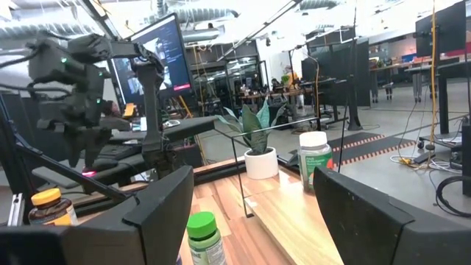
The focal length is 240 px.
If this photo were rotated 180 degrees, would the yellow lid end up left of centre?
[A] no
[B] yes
[A] no
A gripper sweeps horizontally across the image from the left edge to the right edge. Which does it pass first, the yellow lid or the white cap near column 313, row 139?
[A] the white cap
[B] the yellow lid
[B] the yellow lid
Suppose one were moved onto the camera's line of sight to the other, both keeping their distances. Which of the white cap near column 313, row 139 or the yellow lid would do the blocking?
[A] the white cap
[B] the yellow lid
[B] the yellow lid
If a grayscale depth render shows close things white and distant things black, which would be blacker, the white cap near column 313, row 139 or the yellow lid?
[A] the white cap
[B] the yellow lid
[A] the white cap
